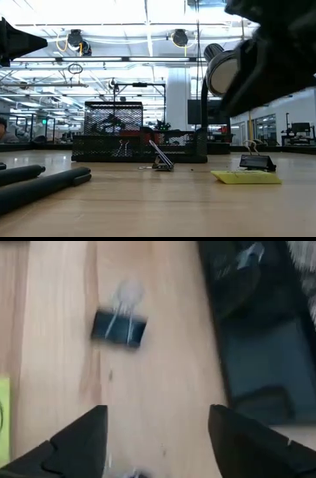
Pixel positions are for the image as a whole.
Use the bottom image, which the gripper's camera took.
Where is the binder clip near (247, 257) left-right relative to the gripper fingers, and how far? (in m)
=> My estimate is 0.070 m to the right.
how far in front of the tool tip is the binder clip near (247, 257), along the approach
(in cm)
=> The binder clip near (247, 257) is 11.3 cm ahead.
